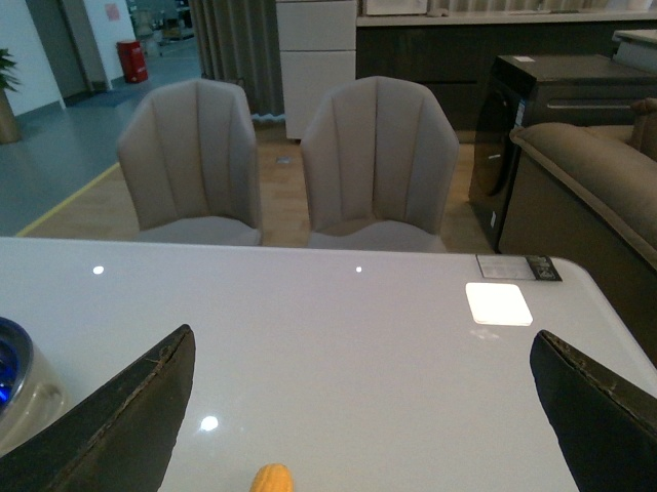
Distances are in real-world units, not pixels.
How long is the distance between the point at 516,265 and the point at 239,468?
58.0cm

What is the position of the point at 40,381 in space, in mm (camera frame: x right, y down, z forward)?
(-261, 119, 367)

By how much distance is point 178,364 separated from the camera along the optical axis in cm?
8.9

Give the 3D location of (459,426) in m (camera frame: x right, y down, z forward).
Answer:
(0.153, 0.208, 0.478)

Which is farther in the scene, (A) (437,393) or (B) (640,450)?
(A) (437,393)

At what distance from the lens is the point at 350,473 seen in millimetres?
432

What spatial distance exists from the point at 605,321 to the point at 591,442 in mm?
675

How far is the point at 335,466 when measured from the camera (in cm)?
43.7

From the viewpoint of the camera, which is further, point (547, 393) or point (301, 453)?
point (301, 453)

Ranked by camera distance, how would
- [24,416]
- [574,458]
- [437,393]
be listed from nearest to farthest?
[574,458], [24,416], [437,393]

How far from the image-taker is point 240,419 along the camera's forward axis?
1.604ft

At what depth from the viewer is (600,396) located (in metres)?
0.078

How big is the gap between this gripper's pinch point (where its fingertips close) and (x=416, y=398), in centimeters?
45.7

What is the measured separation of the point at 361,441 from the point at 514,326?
1.028 feet

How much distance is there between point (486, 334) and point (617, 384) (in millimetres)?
571

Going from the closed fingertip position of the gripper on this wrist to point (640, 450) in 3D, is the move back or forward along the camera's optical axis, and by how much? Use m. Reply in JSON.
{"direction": "back", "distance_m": 0.030}

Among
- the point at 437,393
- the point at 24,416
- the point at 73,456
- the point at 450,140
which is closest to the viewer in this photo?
the point at 73,456

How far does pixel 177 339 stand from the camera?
9.2cm

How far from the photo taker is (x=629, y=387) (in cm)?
7.8

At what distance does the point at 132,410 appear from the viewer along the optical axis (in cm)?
7.3

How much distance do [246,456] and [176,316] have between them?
0.945 feet

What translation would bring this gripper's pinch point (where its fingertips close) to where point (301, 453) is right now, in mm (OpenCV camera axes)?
(-38, 203, 350)

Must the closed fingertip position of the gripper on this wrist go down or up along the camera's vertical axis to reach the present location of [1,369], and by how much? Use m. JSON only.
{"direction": "down", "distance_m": 0.099}

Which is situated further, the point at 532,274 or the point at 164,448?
the point at 532,274

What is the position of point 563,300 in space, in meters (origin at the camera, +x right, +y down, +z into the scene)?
(0.389, 0.084, 0.674)

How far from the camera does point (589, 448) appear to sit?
3.18 inches

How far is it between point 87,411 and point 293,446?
433mm
